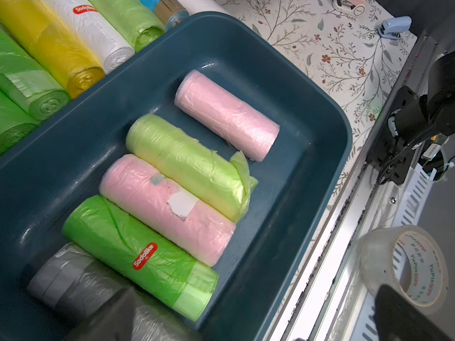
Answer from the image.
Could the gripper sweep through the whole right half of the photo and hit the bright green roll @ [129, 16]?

No

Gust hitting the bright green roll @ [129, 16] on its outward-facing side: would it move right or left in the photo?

Right

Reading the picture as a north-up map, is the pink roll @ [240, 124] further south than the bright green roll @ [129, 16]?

Yes

